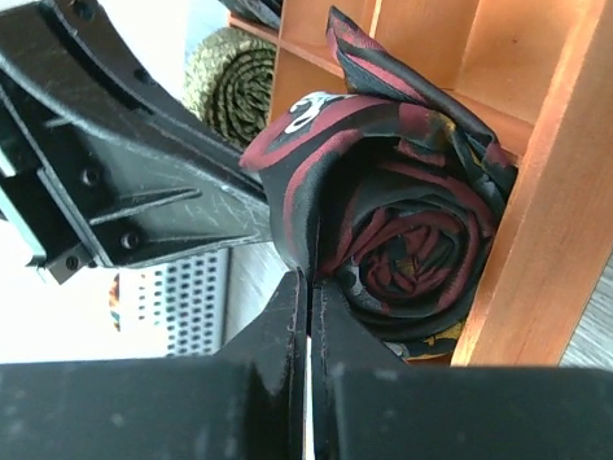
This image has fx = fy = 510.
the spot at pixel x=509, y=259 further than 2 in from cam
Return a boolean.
true

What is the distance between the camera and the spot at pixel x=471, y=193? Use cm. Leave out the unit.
13.2

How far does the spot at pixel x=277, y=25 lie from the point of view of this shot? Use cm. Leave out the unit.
26.7

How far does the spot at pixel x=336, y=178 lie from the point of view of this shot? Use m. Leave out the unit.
0.130

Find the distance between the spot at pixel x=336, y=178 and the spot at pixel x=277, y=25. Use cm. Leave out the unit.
16.8

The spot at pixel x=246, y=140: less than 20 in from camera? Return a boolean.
true

